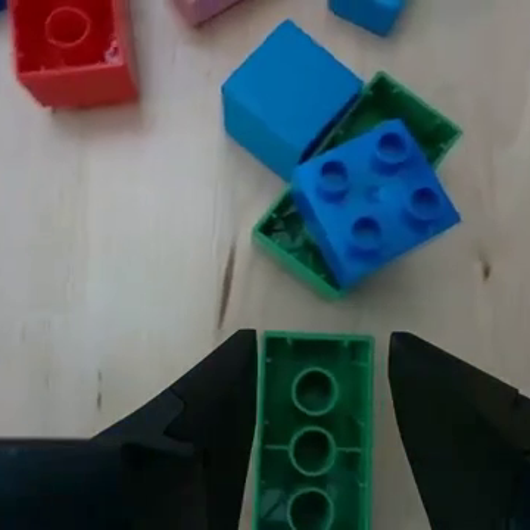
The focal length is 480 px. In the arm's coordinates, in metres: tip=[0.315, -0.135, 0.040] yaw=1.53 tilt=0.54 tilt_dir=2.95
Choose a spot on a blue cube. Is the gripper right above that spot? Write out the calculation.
Blue cube: at (286, 112)
Going straight down, the gripper lands at: (295, 353)
Error right in the picture ≈ -0.004 m
Error up in the picture ≈ 0.067 m
Picture right, in the arm's axes = (cos(yaw), sin(yaw)) = (cos(1.53), sin(1.53)) = (0.041, 0.999)
Picture up, in the arm's axes = (-sin(yaw), cos(yaw)) = (-0.999, 0.041)
Move = error right * picture right + error up * picture up = -0.004 * (0.041, 0.999) + 0.067 * (-0.999, 0.041) = (-0.067, -0.001) m
Goal = tip + move = (0.315, -0.135) + (-0.067, -0.001) = (0.248, -0.136) m
Distance to move = sqrt((-0.067)^2 + (-0.001)^2) = 0.067 m
Lined up (within 0.02 m)? 0.067 >= 0.02, so no
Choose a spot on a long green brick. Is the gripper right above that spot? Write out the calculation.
Long green brick: at (312, 427)
Going straight down, the gripper lands at: (295, 353)
Error right in the picture ≈ 0.004 m
Error up in the picture ≈ -0.020 m
Picture right, in the arm's axes = (cos(yaw), sin(yaw)) = (cos(1.53), sin(1.53)) = (0.041, 0.999)
Picture up, in the arm's axes = (-sin(yaw), cos(yaw)) = (-0.999, 0.041)
Move = error right * picture right + error up * picture up = 0.004 * (0.041, 0.999) + (-0.020) * (-0.999, 0.041) = (0.020, 0.003) m
Goal = tip + move = (0.315, -0.135) + (0.020, 0.003) = (0.335, -0.132) m
Distance to move = sqrt(0.020^2 + 0.003^2) = 0.02022 m
Lined up (within 0.02 m)? 0.02022 >= 0.02, so no
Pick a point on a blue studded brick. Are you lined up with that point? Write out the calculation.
Blue studded brick: at (376, 199)
Going straight down, the gripper lands at: (295, 353)
Error right in the picture ≈ 0.016 m
Error up in the picture ≈ 0.038 m
Picture right, in the arm's axes = (cos(yaw), sin(yaw)) = (cos(1.53), sin(1.53)) = (0.041, 0.999)
Picture up, in the arm's axes = (-sin(yaw), cos(yaw)) = (-0.999, 0.041)
Move = error right * picture right + error up * picture up = 0.016 * (0.041, 0.999) + 0.038 * (-0.999, 0.041) = (-0.037, 0.018) m
Goal = tip + move = (0.315, -0.135) + (-0.037, 0.018) = (0.278, -0.117) m
Distance to move = sqrt((-0.037)^2 + 0.018^2) = 0.041 m
Lined up (within 0.02 m)? 0.041 >= 0.02, so no
